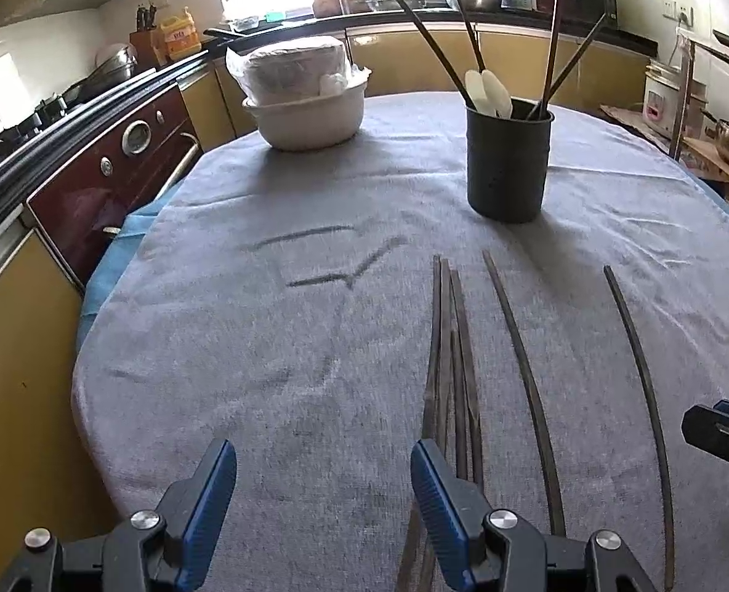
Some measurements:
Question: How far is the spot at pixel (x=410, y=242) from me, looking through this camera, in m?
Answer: 0.318 meters

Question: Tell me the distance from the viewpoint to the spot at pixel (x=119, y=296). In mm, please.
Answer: 314 millimeters

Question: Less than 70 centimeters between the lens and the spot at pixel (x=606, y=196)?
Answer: yes

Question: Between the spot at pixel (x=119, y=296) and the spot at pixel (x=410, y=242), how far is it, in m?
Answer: 0.279 meters

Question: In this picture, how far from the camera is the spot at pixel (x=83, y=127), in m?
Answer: 0.368 meters

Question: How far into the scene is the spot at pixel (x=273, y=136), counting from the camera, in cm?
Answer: 48.9 centimeters

